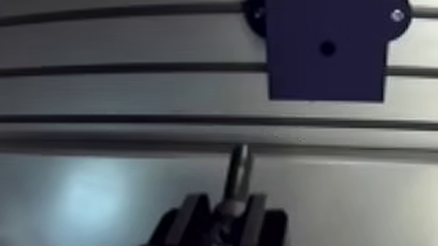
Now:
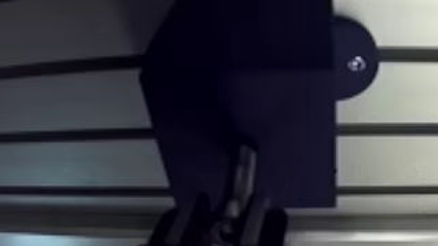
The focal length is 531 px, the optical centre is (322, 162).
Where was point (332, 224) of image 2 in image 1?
[368, 154]
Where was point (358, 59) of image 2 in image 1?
[398, 12]
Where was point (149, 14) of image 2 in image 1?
out of view
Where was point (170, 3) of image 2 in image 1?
out of view
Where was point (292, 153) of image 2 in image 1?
[357, 57]
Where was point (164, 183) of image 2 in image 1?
[238, 112]
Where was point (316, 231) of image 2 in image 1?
[355, 158]
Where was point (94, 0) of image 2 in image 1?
out of view
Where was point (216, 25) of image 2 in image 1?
out of view
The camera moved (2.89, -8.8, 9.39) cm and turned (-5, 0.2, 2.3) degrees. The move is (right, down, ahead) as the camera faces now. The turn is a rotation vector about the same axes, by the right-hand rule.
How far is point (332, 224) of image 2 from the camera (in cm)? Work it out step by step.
Match in image 1: (368, 154)
Lens distortion: small
With the camera's turn undone = (368, 154) rotated by (5, -0.2, -2.3) degrees = (365, 106)
Parallax in y = 106 - 224 = -118 px
Pixels from centre = 106 - 162 = -56 px
Depth = (focal length * move down - pixels from centre * move ahead) / parallax = (531 * (-8.8) - (-56) * 9.39) / (-118) = (-4672.8 - (-525.84)) / (-118) = -4146.96 / (-118) = 35.1 cm
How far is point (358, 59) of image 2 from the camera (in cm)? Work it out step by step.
Match in image 1: (398, 12)
Lens distortion: too large to triangulate
Depth: about 25.5 cm
